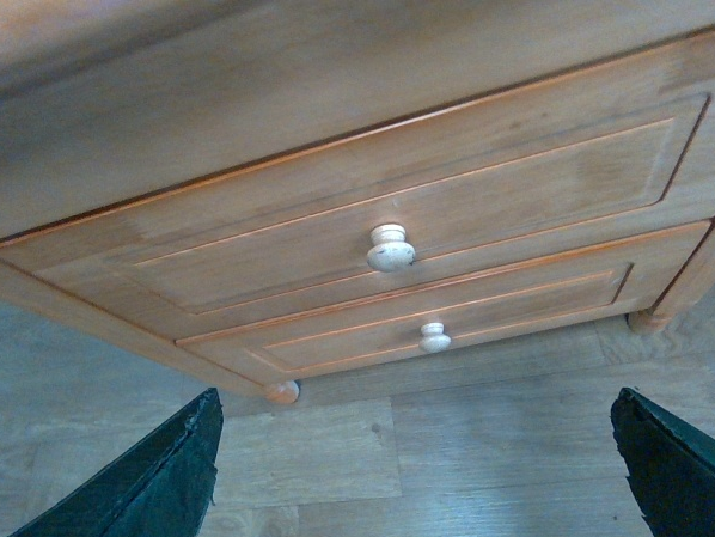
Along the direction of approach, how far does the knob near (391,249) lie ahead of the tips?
13.8 centimetres

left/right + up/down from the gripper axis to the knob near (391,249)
right 0.3 centimetres, then down 2.9 centimetres

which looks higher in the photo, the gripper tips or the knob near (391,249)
the knob near (391,249)

